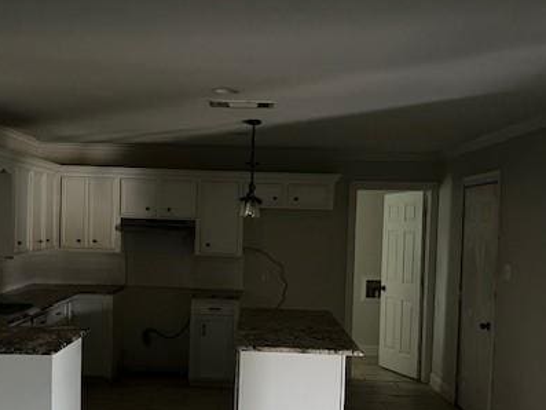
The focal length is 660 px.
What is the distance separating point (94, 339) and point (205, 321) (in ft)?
3.69

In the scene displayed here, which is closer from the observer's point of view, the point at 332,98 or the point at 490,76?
the point at 490,76

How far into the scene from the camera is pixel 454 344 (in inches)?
245

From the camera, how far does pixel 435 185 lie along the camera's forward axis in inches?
275

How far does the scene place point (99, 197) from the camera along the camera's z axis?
6580mm

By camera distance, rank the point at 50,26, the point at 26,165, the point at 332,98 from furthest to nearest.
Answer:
the point at 26,165 > the point at 332,98 > the point at 50,26

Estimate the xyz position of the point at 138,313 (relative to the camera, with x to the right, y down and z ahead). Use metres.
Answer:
(-1.44, 1.15, 6.87)

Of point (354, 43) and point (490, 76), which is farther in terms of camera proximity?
point (490, 76)

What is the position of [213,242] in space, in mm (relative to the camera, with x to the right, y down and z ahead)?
(-601, 385, 6602)

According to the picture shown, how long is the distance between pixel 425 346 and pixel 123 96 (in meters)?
4.36

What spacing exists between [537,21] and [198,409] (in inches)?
166

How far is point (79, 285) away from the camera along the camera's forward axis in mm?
6776

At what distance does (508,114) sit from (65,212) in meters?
4.23

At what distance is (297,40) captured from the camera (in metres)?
2.89

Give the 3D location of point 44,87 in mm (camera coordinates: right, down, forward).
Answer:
(-1384, -711, 3954)

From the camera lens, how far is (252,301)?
6975 mm

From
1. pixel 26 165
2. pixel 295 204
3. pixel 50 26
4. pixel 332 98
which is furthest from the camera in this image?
pixel 295 204

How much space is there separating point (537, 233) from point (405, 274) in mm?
2843

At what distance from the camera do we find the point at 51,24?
8.82ft

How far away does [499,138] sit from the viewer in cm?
536

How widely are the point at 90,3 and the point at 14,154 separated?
10.5 feet

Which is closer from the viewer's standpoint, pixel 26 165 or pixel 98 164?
pixel 26 165

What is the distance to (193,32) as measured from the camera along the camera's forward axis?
2770mm
